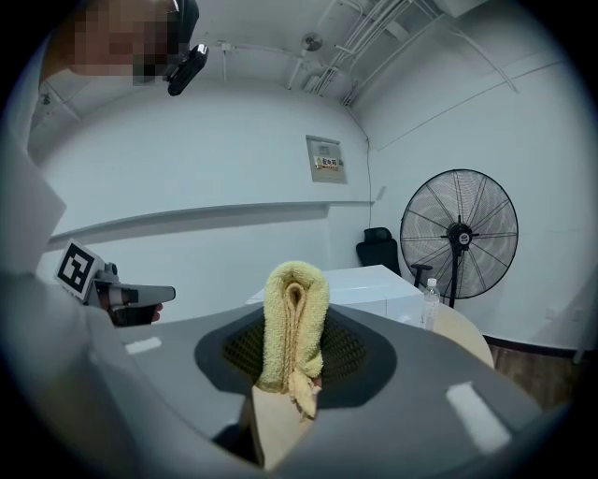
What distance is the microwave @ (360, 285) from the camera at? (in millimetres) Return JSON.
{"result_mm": 378}
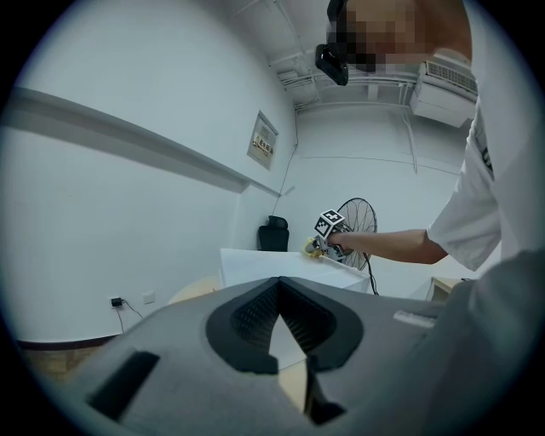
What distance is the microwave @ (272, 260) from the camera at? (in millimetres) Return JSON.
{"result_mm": 419}
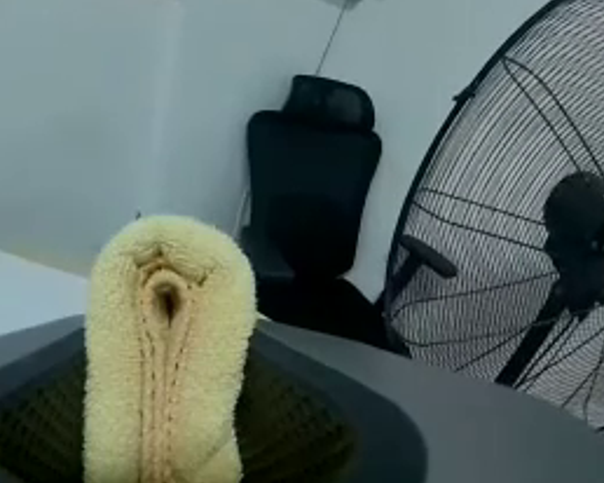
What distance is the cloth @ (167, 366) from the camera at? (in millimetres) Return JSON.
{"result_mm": 86}
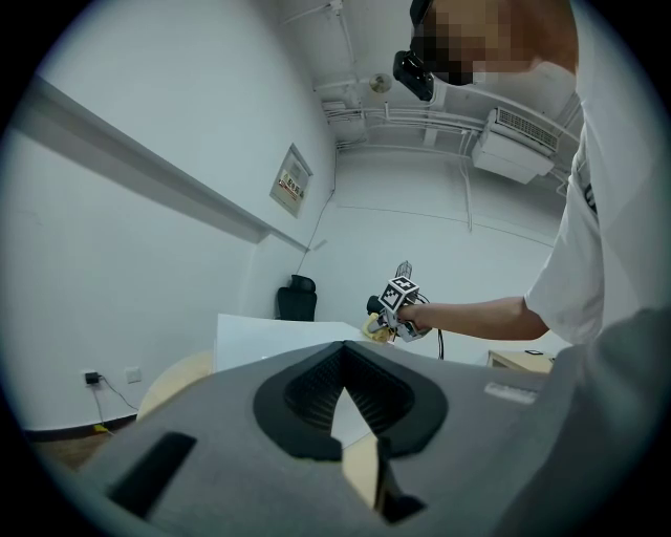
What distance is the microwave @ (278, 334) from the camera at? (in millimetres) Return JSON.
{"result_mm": 351}
